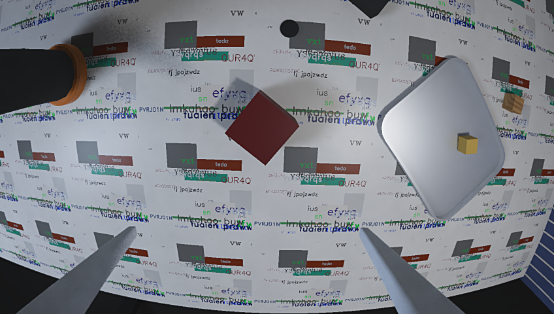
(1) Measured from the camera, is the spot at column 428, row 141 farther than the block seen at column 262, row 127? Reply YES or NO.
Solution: YES
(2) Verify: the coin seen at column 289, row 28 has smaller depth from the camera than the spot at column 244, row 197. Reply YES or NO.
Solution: YES
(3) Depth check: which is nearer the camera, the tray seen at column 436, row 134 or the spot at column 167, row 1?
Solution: The spot at column 167, row 1 is closer.
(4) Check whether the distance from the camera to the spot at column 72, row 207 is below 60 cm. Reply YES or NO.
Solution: YES
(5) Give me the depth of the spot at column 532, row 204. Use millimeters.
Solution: Approximately 391 mm.
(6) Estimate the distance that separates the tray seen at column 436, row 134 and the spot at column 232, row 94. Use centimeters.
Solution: Roughly 28.1 cm.
